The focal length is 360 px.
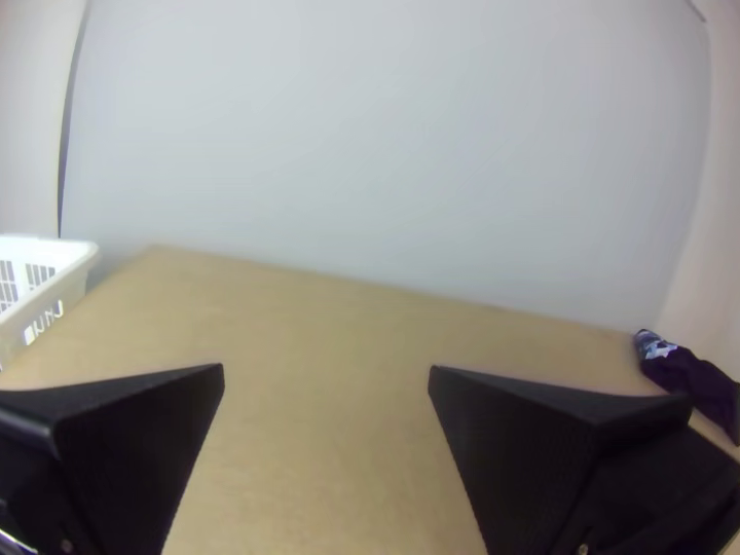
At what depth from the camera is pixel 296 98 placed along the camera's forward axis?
2.062ft

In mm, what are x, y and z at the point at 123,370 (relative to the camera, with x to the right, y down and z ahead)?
(-200, 77, 233)

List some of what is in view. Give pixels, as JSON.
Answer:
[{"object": "shirt", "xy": [697, 384]}]

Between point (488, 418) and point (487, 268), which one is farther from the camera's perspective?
point (487, 268)

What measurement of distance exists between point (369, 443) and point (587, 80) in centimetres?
90.5

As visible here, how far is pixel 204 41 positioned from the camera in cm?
55.6

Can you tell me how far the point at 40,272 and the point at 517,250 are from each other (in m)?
0.958

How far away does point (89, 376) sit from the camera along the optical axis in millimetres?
210

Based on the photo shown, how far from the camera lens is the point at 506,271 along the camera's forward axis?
814 mm

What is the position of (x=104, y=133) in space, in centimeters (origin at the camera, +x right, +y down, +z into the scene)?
(-58.8, -33.8, 58.7)

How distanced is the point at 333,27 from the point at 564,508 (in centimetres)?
76.8

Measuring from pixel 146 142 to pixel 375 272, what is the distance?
1.933 ft

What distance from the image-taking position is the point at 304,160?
0.676 meters

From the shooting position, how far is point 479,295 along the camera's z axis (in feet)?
2.724

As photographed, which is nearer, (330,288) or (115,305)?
(115,305)

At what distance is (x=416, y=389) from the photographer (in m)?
0.327

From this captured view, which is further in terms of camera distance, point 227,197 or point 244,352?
point 227,197

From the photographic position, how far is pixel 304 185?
0.695 meters
